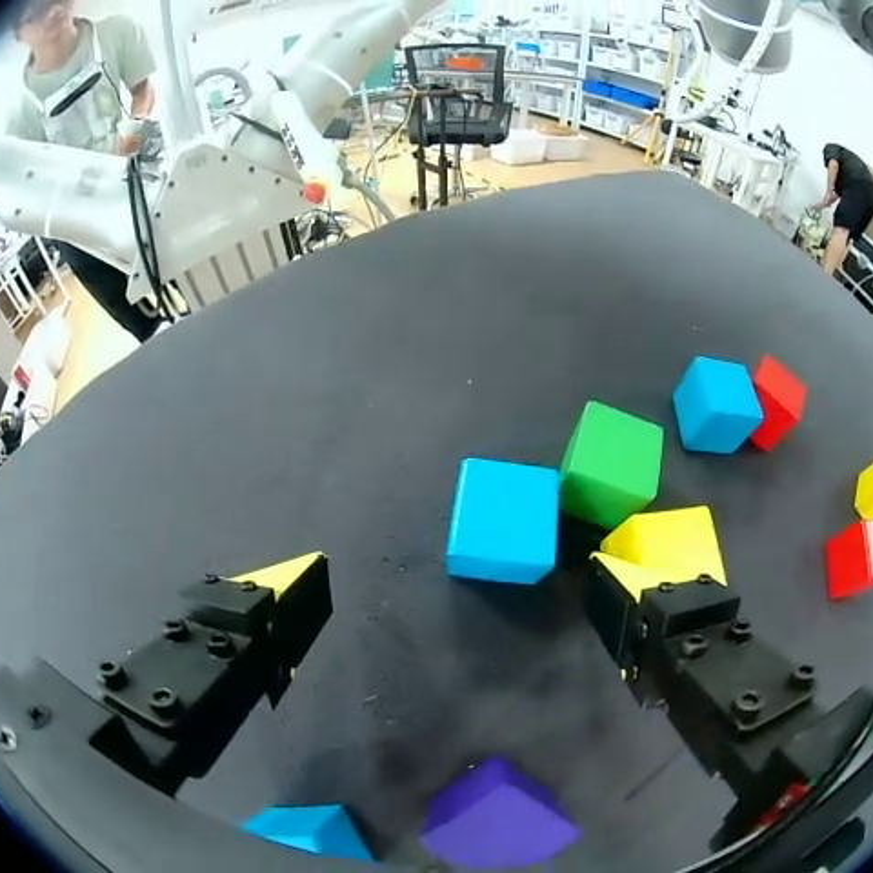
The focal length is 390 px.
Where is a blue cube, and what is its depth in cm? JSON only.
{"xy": [501, 521], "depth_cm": 10.6}
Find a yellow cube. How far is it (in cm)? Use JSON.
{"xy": [664, 542], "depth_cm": 10.0}
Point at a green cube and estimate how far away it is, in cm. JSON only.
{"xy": [610, 464], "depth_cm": 11.5}
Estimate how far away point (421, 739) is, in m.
0.090
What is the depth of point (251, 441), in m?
0.148
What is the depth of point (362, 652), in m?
0.106
